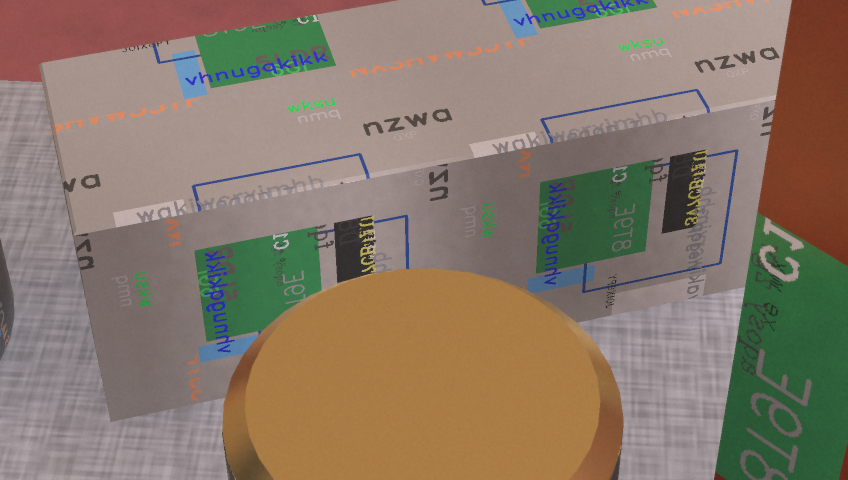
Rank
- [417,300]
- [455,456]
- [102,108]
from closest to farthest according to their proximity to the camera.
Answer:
[455,456], [417,300], [102,108]

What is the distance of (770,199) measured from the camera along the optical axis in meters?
0.29

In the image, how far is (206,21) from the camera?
6.427 feet

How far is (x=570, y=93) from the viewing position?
1.469ft

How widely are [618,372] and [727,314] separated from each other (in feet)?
0.12

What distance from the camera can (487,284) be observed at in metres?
0.32

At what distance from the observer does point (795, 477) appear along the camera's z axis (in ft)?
1.08

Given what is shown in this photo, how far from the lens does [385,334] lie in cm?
31.3

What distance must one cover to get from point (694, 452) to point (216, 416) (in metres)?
0.12

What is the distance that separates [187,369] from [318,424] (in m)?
0.16

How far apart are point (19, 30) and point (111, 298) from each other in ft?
5.17

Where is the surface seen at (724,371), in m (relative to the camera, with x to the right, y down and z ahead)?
(0.076, 0.033, 0.472)

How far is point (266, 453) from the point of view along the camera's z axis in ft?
0.97

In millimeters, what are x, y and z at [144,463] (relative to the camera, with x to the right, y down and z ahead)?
(-68, 55, 452)

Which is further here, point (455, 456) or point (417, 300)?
point (417, 300)

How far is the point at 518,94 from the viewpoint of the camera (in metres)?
0.45

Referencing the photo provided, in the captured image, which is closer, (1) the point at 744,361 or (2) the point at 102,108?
(1) the point at 744,361

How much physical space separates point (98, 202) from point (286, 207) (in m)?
0.04

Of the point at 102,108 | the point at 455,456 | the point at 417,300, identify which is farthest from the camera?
the point at 102,108

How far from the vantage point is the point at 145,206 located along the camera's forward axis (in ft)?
1.38

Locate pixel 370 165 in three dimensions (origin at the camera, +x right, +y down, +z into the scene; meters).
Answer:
(-0.012, -0.017, 0.430)

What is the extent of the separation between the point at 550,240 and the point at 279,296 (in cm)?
6.9
